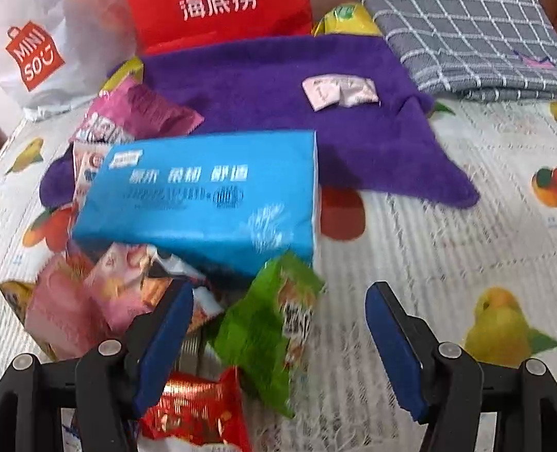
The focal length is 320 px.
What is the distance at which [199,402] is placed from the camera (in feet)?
0.448

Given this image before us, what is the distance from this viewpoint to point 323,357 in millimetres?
171

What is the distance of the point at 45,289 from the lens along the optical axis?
12.2 cm

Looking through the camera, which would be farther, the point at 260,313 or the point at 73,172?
the point at 73,172

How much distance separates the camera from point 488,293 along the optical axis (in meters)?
0.175

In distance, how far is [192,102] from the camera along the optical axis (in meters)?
0.327

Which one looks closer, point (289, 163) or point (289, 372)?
point (289, 372)

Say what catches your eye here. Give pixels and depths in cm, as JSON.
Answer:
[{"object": "green packet", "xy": [267, 328], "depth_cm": 13.5}, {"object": "blue pack", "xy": [200, 199], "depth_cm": 17.0}]

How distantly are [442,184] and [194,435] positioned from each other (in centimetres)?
22.7

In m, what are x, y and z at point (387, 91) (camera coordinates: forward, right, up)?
(0.283, 0.109, 0.132)

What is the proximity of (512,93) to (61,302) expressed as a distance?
45.3 centimetres

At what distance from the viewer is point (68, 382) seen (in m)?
0.063

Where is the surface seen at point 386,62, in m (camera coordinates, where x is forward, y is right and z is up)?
(0.294, 0.117, 0.174)

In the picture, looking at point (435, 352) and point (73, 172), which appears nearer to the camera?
point (435, 352)

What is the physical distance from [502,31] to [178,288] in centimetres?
50.4

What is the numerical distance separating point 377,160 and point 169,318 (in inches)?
7.03

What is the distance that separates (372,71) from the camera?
1.004 ft

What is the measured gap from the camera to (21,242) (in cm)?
24.5
